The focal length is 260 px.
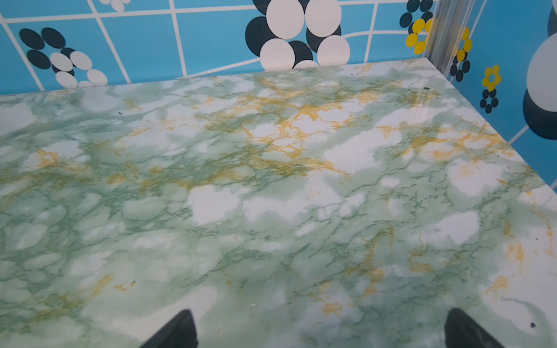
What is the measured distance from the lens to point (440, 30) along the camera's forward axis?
378mm

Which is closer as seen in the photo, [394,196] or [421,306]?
[421,306]

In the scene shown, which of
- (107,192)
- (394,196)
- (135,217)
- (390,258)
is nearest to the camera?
(390,258)

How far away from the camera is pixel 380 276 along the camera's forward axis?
6.97 inches

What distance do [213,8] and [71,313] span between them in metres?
0.357

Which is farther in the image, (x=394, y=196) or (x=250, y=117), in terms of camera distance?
(x=250, y=117)

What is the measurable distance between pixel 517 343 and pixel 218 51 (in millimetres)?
455

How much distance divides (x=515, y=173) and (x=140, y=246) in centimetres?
33.6

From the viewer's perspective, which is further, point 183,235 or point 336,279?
point 183,235

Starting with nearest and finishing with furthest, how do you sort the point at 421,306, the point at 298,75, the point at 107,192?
1. the point at 421,306
2. the point at 107,192
3. the point at 298,75

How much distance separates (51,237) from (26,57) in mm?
313

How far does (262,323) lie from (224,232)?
7.4cm

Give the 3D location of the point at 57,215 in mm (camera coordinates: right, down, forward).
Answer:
(-183, 33, 253)

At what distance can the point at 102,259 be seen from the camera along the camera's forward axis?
219 millimetres

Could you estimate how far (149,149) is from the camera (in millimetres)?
300

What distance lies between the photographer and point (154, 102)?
36.1 centimetres

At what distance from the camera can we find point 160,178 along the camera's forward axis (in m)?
0.269

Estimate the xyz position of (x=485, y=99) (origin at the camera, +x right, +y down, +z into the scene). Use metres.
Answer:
(0.298, -0.101, 0.331)

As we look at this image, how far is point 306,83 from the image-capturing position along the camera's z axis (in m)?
0.360

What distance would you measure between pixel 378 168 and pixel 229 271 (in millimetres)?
158

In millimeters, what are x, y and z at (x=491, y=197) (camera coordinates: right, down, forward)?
(190, 20, 205)

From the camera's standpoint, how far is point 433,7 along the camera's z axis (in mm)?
372

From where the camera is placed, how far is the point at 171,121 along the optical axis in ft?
1.078
